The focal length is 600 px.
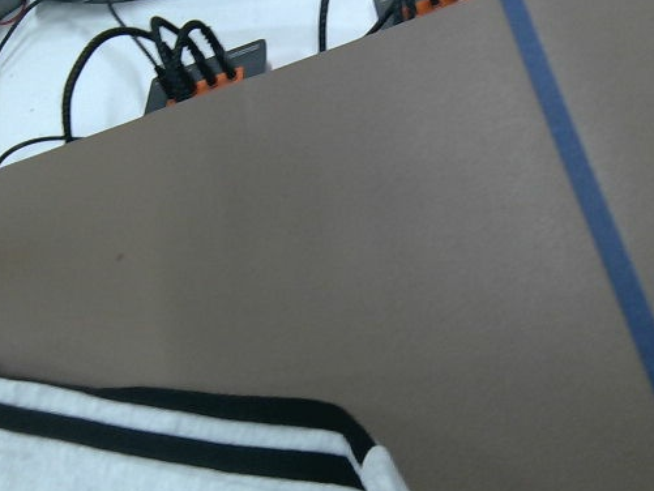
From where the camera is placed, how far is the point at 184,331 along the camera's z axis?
277 mm

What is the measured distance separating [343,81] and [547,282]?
14.1 centimetres

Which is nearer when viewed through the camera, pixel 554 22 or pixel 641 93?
pixel 641 93

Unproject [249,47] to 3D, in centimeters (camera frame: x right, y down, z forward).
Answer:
(-4.9, -12.7, 39.4)

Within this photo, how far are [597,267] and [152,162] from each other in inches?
8.71

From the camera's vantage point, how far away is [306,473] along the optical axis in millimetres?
214

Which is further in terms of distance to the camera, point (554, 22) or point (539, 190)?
point (554, 22)

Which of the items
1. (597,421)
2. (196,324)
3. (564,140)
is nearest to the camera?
(597,421)

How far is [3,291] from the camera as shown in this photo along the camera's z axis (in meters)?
0.316

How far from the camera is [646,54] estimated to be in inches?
10.19

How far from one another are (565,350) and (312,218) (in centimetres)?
12.3

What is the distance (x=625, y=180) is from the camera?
24.2 cm

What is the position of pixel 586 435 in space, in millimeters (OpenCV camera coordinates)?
(93, 68, 212)

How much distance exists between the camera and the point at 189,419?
0.796ft

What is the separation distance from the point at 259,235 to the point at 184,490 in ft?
0.378

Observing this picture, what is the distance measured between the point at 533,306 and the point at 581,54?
118 millimetres

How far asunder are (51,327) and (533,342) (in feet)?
0.740

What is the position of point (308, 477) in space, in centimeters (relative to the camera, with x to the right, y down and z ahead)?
(-0.7, 8.3, 21.3)

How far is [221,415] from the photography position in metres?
0.240

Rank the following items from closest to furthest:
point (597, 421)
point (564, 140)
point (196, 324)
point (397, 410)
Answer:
1. point (597, 421)
2. point (397, 410)
3. point (564, 140)
4. point (196, 324)

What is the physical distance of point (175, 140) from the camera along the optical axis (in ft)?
1.052

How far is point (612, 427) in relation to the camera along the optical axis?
21.0 cm

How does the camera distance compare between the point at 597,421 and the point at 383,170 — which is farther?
the point at 383,170
